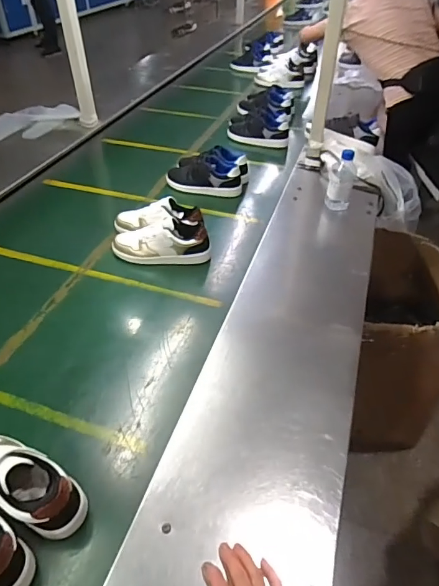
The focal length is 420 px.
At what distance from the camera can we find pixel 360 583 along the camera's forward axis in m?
1.127

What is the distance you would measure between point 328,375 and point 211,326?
9.95 inches

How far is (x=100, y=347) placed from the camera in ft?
2.736

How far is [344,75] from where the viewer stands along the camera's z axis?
7.249ft

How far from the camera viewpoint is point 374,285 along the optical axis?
4.873 feet

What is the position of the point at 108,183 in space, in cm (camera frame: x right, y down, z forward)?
(-45.0, -44.2, 170.7)

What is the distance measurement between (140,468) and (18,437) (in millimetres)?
210

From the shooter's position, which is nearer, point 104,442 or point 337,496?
point 337,496

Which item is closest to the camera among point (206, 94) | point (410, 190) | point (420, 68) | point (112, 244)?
point (112, 244)

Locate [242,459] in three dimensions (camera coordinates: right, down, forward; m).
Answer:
(0.035, 0.254, 0.643)

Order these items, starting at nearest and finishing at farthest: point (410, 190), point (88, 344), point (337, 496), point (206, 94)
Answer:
point (337, 496) < point (88, 344) < point (410, 190) < point (206, 94)

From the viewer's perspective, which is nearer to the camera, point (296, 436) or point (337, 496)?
point (337, 496)

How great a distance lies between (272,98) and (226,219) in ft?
2.784

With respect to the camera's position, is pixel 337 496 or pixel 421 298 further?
pixel 421 298

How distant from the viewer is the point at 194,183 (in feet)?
4.169

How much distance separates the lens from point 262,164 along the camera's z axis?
1450mm

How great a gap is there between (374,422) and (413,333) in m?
0.407

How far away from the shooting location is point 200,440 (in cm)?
65.4

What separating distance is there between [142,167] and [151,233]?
89.0 centimetres

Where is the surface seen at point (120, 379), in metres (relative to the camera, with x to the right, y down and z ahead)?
(-0.184, 0.159, 0.780)

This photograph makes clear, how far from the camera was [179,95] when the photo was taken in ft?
7.164

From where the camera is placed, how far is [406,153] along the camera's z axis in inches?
76.30

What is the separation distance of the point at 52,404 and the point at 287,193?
0.884 meters
